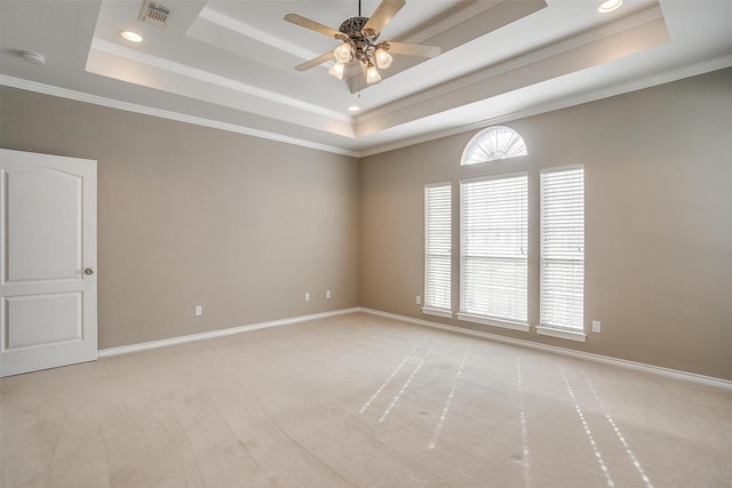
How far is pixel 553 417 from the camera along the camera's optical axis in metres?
2.63

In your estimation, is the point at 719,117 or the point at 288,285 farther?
the point at 288,285

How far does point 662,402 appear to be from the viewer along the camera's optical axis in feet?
9.38

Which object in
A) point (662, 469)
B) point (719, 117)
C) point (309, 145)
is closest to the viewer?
point (662, 469)

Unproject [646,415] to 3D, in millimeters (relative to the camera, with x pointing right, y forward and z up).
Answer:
(2089, 2652, -1276)

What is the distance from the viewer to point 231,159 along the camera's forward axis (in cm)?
496

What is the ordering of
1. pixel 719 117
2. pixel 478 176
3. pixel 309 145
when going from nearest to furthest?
pixel 719 117
pixel 478 176
pixel 309 145

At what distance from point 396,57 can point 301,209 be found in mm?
2734

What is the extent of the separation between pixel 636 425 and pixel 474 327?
2447mm

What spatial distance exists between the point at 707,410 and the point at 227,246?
5194 millimetres

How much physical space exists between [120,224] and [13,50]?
70.1 inches

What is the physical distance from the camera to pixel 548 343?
4227mm

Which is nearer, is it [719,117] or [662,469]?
[662,469]

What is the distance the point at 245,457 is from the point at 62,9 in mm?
3246

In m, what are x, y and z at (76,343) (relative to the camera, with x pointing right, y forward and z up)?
(-3.03, 3.72, -1.04)

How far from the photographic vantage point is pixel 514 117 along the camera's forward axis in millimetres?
4477

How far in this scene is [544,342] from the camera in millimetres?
4254

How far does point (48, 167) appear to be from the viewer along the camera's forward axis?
3562 mm

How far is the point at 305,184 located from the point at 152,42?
111 inches

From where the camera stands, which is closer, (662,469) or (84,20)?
(662,469)

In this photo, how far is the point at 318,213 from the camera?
19.6ft

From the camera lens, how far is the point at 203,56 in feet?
11.9

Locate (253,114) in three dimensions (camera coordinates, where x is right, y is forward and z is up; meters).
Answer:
(-1.42, 4.49, 1.63)
